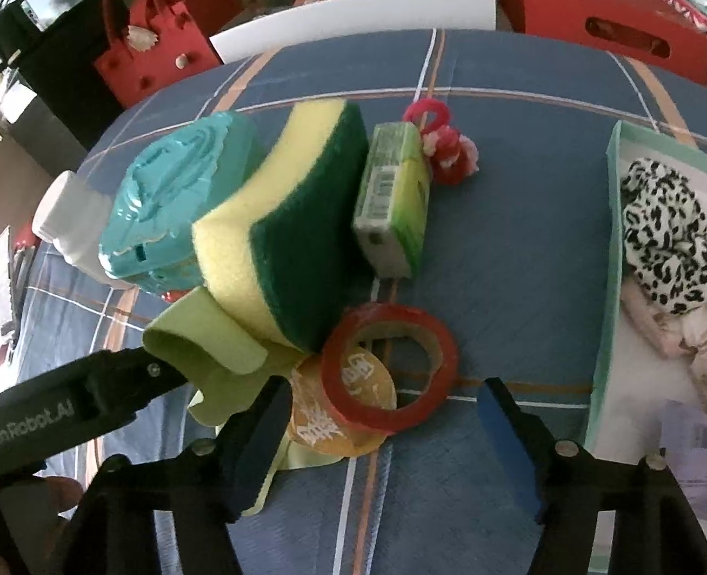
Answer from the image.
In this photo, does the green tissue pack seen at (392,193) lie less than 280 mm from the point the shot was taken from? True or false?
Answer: True
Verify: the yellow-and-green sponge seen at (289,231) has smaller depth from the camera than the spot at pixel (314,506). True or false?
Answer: True
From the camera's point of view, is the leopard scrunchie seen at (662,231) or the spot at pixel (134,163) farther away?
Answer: spot at pixel (134,163)
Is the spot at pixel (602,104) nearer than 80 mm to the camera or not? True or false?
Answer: False
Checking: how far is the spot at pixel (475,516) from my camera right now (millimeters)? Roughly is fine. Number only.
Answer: 111
